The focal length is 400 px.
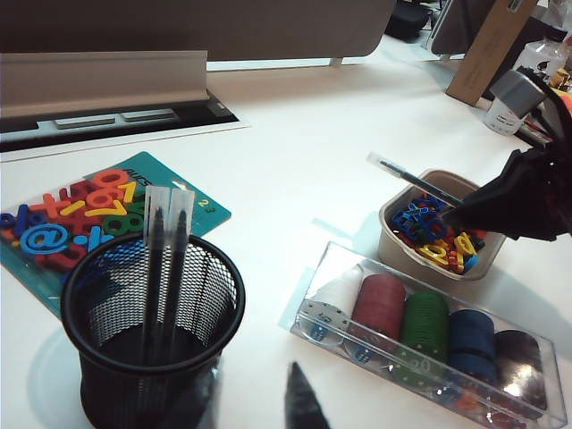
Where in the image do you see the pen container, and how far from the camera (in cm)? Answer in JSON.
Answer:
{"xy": [153, 323], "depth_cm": 23.6}

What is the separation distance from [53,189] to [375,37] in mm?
680

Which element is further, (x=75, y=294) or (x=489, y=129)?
(x=489, y=129)

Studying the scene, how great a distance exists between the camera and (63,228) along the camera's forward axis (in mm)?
332

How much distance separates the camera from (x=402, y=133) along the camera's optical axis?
667 mm

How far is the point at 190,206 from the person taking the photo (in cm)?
23.8

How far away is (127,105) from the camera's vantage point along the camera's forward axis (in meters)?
0.519

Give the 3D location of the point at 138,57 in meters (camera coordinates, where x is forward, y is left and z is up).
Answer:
(0.513, 0.195, 0.199)

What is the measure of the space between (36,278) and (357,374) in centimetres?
25.4

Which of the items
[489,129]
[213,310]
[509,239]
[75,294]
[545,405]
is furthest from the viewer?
[489,129]

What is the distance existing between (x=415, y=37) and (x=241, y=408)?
112.6cm

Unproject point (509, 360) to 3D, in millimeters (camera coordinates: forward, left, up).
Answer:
(322, -171, -114)

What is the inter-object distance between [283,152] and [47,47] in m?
0.302

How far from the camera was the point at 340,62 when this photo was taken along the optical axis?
2.696 ft

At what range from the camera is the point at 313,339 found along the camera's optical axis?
0.326 m

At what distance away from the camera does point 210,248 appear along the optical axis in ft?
0.800

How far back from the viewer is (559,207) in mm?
303

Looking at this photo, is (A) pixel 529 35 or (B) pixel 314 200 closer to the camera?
(B) pixel 314 200
